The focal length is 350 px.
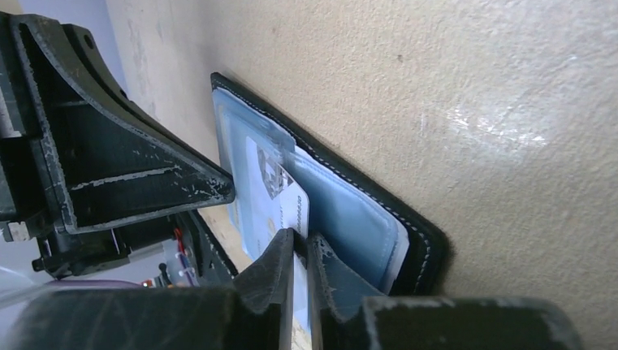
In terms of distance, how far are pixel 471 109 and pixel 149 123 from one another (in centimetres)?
16.1

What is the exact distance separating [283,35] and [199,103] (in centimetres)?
14.4

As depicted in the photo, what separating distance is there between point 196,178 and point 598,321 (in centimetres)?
17.2

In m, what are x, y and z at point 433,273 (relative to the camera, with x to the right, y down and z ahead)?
(0.035, 0.027, 0.098)

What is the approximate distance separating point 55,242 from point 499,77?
0.433 meters

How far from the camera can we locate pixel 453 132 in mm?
85

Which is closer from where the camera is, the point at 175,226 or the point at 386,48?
the point at 386,48

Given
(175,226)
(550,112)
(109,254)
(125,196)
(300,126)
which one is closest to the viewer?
(550,112)

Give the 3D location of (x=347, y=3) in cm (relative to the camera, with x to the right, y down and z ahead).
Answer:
(1.1, -5.0, 10.4)

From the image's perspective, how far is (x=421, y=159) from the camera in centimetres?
9.6

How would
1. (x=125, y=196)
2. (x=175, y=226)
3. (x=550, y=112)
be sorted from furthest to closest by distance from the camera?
1. (x=175, y=226)
2. (x=125, y=196)
3. (x=550, y=112)

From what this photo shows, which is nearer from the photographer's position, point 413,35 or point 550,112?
point 550,112

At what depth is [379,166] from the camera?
0.111 meters

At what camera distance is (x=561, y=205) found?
6.9 centimetres

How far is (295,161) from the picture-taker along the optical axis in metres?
0.142

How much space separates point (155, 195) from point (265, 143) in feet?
0.241

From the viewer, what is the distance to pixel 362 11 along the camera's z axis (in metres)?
0.099

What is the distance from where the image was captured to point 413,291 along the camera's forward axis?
10.3 centimetres

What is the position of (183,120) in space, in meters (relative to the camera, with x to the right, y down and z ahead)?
(-0.113, -0.049, 0.318)

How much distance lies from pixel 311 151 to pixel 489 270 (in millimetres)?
71

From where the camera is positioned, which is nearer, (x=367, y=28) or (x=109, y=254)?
(x=367, y=28)

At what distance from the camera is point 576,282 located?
0.230 ft

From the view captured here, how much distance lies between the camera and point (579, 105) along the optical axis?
0.062 metres
